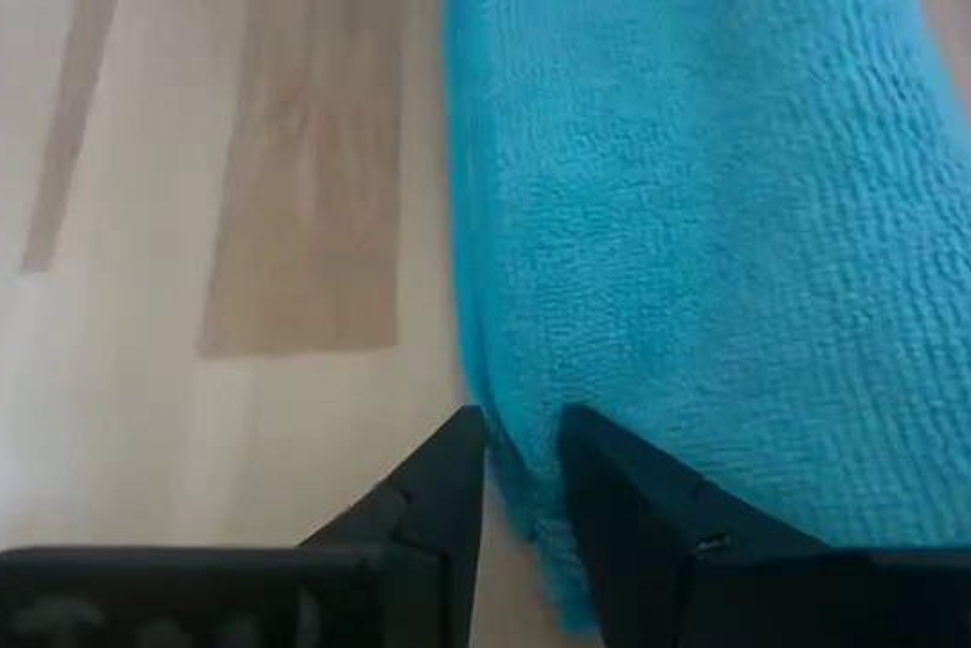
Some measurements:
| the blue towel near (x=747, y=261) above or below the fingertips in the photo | Above. |
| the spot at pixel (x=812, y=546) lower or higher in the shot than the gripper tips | Lower. |
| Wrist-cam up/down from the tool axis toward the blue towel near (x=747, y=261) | Up. |
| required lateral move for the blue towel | Right. |
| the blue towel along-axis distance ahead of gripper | 15 millimetres. |
